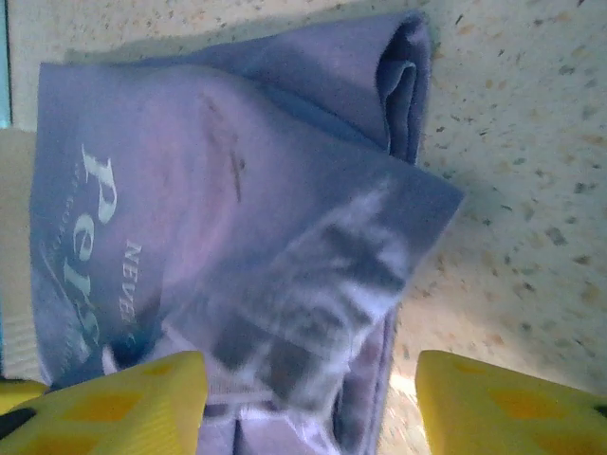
Along the gripper's forward direction, how far do the fingertips have left to the cloth at <234, 208>? In cm, please. Format: JSON
Answer:
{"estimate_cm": 4.1}
alignment move for the cloth at <234, 208>? In cm, please. Format: JSON Positive means right and down.
Answer:
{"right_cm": -2.4, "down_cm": -2.7}
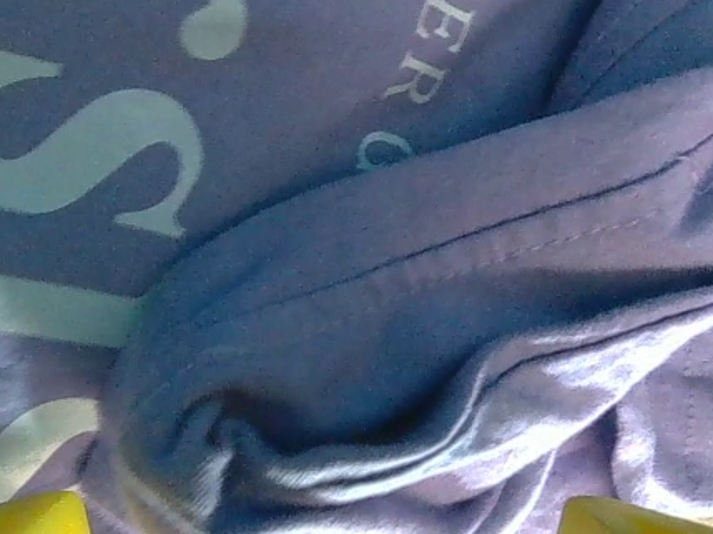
Along the gripper's forward direction, how far do the fingertips have left to the t-shirt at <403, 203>? In cm, please. Format: JSON
Answer:
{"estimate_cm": 2.7}
alignment move for the t-shirt? In cm, please. Format: JSON Count right and down as positive.
Answer:
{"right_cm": 1.2, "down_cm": -4.0}
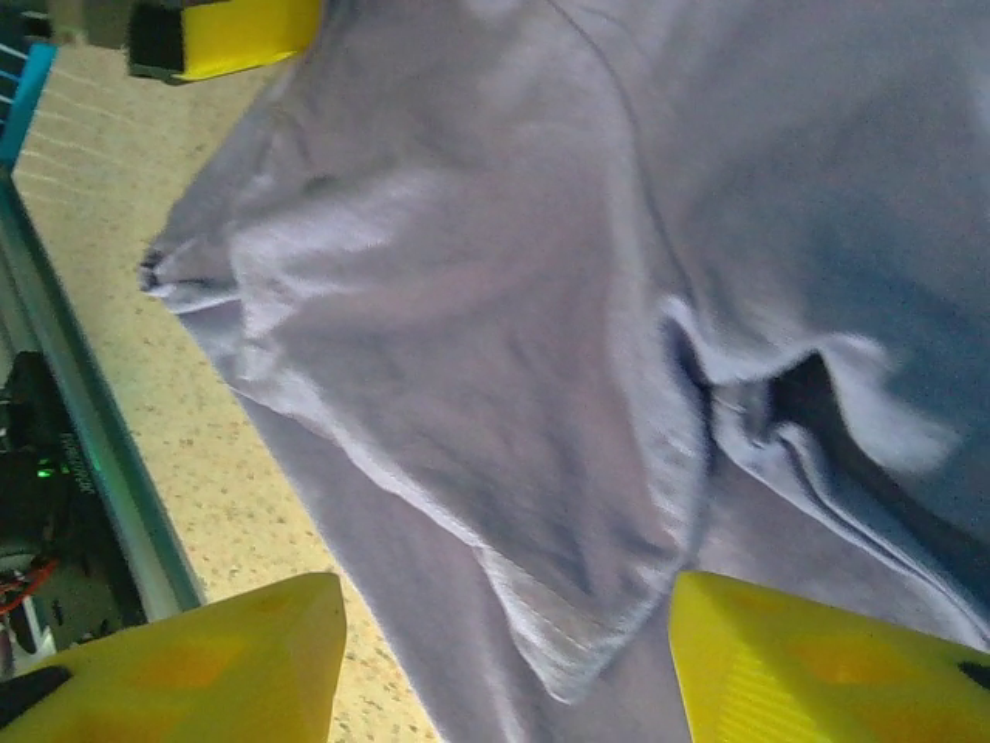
Along the gripper's forward direction, how far do the fingertips have left to the cloth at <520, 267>? In cm, please. Format: JSON
Answer:
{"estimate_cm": 10.4}
alignment move for the cloth? In cm, please. Format: JSON Use signs: + is right and down.
Answer:
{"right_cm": 0.5, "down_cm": -2.3}
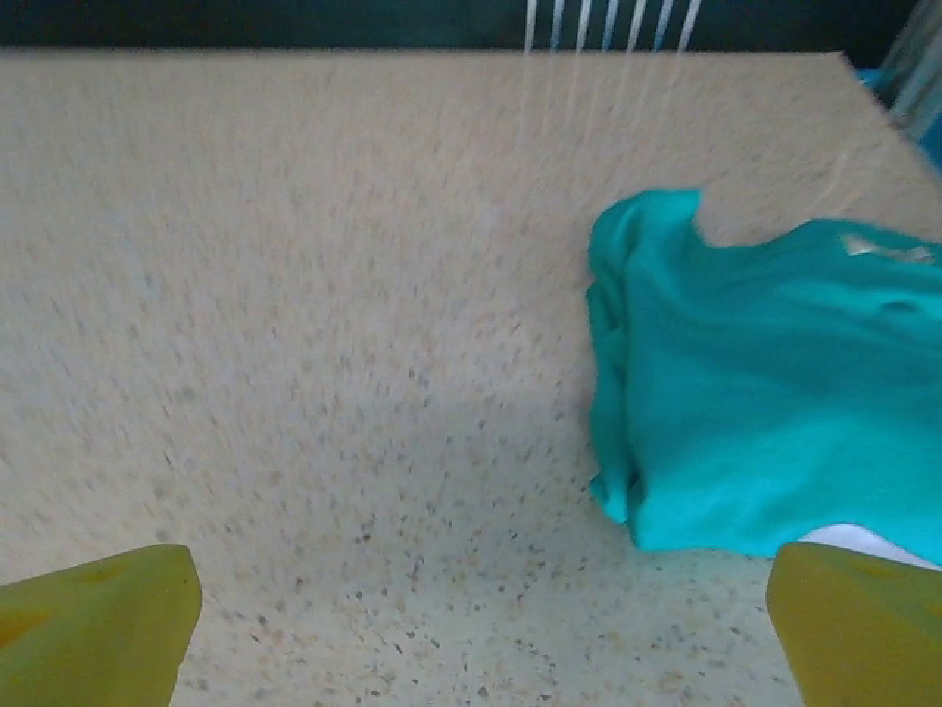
Along the gripper's forward direction, how far do the fingertips have left to the teal garment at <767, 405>? In cm, please. Format: JSON
Answer:
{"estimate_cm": 9.0}
